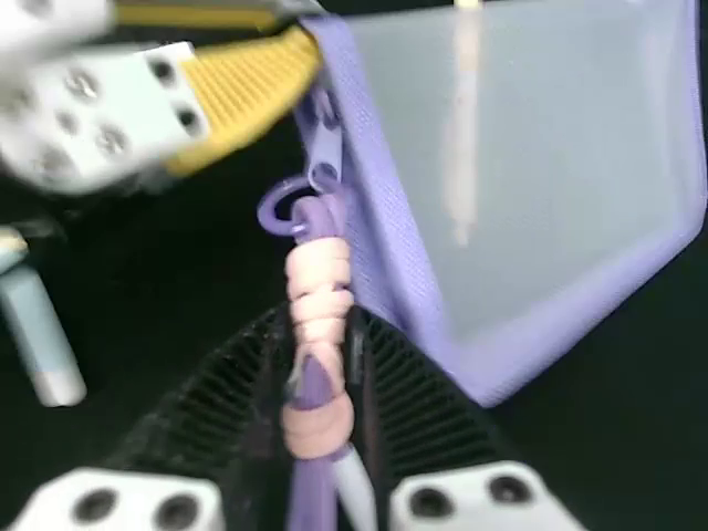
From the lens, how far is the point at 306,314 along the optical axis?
0.403 feet

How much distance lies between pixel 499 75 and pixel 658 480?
0.224m

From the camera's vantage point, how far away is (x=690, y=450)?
0.879 ft

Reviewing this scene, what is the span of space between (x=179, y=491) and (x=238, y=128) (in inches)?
2.93

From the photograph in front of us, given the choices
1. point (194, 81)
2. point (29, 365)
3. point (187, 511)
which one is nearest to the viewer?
point (187, 511)

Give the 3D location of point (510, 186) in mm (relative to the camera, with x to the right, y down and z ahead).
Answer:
(78, -35, 239)

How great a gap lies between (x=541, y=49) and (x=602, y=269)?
112 mm

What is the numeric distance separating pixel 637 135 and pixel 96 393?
0.278 m

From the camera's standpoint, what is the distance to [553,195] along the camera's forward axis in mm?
245

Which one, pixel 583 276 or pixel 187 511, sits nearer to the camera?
pixel 187 511

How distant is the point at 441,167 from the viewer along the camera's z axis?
229 millimetres

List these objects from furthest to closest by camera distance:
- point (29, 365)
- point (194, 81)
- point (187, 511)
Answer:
point (29, 365)
point (194, 81)
point (187, 511)

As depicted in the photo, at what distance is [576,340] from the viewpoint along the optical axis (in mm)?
250

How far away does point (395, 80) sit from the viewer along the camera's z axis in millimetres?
221

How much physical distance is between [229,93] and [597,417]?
0.238 m

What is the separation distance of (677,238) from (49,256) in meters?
0.295

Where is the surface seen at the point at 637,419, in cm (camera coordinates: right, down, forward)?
(15.0, 8.2, 25.9)

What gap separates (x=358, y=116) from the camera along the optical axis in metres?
0.157

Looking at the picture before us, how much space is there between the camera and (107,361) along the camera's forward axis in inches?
7.75

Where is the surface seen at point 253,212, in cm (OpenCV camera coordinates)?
(-3.9, -2.0, 21.0)

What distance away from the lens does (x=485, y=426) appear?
8.9 cm

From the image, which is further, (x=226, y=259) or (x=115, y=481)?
(x=226, y=259)

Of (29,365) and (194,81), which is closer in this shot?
(194,81)
